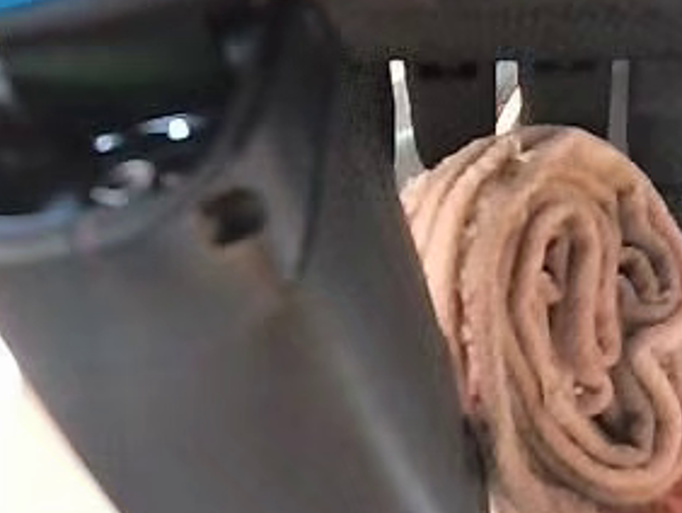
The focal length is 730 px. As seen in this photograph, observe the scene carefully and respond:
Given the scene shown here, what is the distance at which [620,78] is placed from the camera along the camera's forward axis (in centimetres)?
9.1

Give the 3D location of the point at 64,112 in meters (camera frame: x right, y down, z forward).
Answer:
(-0.023, -0.013, 0.070)

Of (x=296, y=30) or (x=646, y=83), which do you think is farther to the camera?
(x=646, y=83)

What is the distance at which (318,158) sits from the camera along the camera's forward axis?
0.068 meters

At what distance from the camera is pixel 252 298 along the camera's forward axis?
6.8 cm

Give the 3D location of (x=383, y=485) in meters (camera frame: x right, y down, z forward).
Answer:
(0.005, 0.025, 0.082)

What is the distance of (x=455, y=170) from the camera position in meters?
0.089

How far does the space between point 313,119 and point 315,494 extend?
0.132 feet

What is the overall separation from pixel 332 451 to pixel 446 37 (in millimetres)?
43

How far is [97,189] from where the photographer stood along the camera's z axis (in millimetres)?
67

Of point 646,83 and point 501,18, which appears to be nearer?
point 501,18

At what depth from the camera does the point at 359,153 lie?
0.238ft

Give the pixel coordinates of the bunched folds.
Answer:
[574, 315]

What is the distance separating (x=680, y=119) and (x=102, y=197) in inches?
2.84

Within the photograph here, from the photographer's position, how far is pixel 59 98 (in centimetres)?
7.0

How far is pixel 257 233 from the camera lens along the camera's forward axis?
2.59 inches
